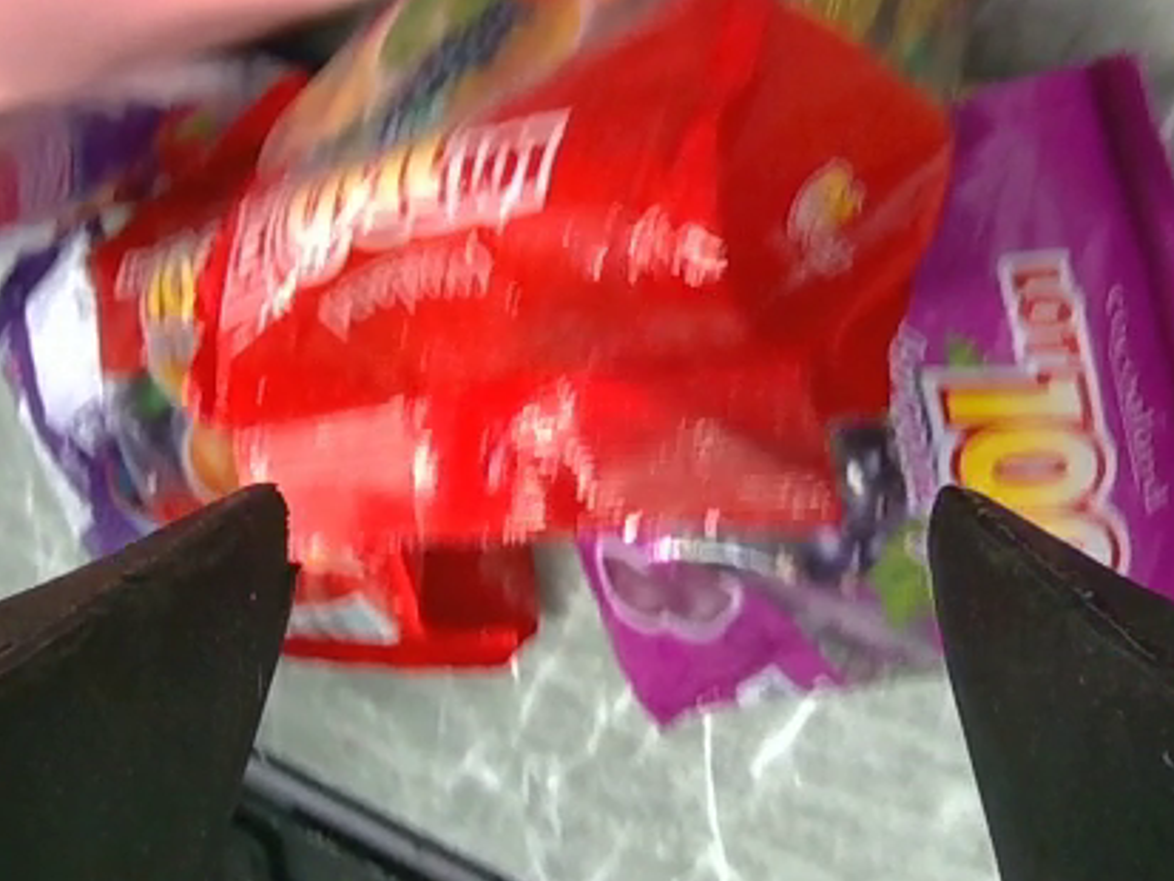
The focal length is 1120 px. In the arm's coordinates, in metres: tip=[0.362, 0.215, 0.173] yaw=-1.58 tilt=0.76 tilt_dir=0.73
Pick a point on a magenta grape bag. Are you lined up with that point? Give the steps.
Magenta grape bag: pixel (1075, 376)
Spot straight below the gripper: (678, 469)
Offset right in the image ≈ 0.038 m
Offset up in the image ≈ -0.002 m
Image right, in the arm's axes = (cos(yaw), sin(yaw)) = (cos(-1.58), sin(-1.58)) = (-0.009, -1.000)
Image up, in the arm's axes = (-sin(yaw), cos(yaw)) = (1.000, -0.009)
Move = offset right × image right + offset up × image up = 0.038 × (-0.009, -1.000) + (-0.002) × (1.000, -0.009) = (-0.002, -0.038) m
Target = tip + move = (0.362, 0.215) + (-0.002, -0.038) = (0.360, 0.177) m
Distance to move = √((-0.002)² + (-0.038)²) = 0.038 m
Lined up (within 0.02 m)? 0.038 ≥ 0.02, so no
